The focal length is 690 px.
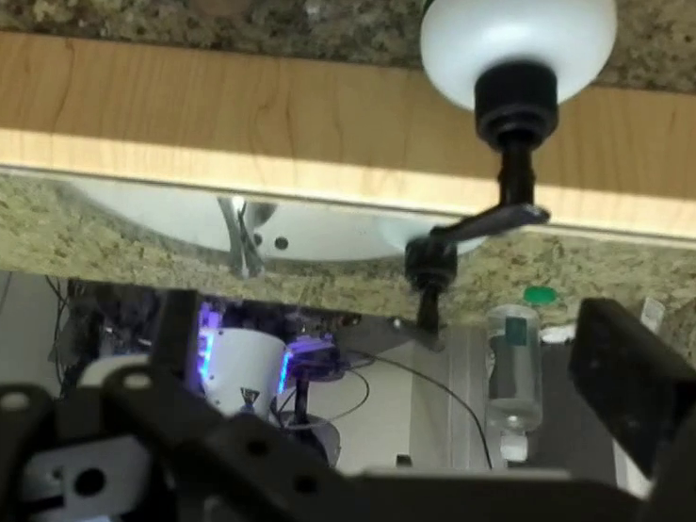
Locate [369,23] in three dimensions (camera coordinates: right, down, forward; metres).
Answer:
(0.010, -0.117, 0.339)

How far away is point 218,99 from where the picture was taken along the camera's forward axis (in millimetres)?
312

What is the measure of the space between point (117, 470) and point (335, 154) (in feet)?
0.694

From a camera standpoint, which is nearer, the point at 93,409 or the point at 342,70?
the point at 93,409

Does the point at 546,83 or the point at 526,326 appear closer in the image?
the point at 546,83

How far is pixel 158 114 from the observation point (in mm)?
306

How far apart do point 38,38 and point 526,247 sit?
470 mm

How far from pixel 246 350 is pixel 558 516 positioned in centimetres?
107.1

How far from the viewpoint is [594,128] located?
1.054 feet

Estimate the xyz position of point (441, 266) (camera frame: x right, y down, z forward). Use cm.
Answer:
(4.8, 0.3, 37.0)

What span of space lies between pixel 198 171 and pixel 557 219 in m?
0.159

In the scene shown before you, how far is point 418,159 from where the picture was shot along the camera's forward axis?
307 mm

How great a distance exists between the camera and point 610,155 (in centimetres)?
31.5

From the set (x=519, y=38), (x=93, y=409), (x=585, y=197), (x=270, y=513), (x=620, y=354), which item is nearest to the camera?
(x=270, y=513)

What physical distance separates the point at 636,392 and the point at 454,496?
0.064 m

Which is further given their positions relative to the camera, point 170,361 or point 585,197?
point 585,197

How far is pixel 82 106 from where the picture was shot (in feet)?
0.997

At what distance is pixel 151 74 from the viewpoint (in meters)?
0.314

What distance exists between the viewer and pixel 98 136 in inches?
11.74

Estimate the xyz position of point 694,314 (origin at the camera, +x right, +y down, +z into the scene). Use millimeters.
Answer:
(326, 50, 706)

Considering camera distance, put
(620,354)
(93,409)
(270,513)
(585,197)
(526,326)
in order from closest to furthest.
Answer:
(270,513)
(93,409)
(620,354)
(585,197)
(526,326)

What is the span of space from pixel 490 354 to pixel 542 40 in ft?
1.942

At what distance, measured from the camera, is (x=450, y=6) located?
252 millimetres
